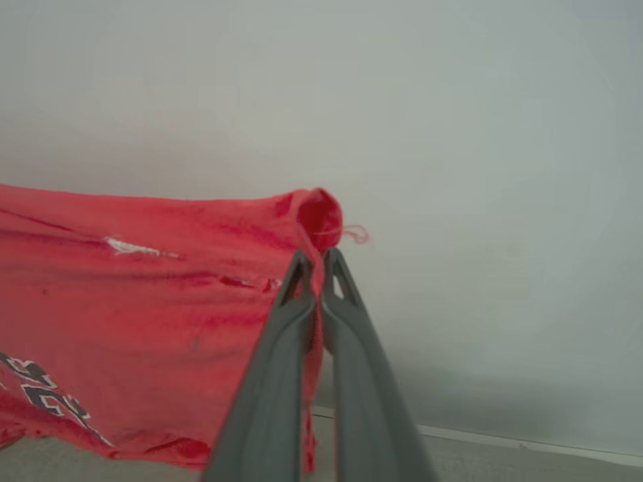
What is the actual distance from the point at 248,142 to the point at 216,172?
0.042 meters

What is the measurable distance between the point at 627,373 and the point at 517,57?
0.400 meters

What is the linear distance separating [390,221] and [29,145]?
0.321 metres

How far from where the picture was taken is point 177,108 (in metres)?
0.237

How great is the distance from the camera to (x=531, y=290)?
0.311 m

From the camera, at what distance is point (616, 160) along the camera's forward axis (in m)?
0.227

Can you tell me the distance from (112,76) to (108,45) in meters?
0.020

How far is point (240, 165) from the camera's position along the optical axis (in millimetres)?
261

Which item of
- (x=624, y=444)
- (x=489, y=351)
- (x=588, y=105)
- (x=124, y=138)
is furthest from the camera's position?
(x=624, y=444)

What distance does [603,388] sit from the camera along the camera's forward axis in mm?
397

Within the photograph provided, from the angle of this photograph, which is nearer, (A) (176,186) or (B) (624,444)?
(A) (176,186)

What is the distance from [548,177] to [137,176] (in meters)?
0.330

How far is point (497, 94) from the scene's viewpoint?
21.1 centimetres

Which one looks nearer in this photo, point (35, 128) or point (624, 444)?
point (35, 128)

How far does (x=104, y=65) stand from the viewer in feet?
0.730

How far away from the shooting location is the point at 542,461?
29.8cm

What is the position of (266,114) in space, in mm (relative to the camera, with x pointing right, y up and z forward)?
(-40, 92, 234)

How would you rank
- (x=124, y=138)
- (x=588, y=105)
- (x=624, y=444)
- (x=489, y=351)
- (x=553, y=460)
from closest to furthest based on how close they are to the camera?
(x=588, y=105) → (x=124, y=138) → (x=553, y=460) → (x=489, y=351) → (x=624, y=444)

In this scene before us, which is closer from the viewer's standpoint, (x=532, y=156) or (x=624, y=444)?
(x=532, y=156)

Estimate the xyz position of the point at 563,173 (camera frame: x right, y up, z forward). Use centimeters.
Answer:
(17.8, 5.0, 23.8)

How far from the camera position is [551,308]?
1.061 ft

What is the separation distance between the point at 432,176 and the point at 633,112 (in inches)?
5.21

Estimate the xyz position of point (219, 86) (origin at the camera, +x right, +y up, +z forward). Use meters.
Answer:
(-0.071, 0.109, 0.224)
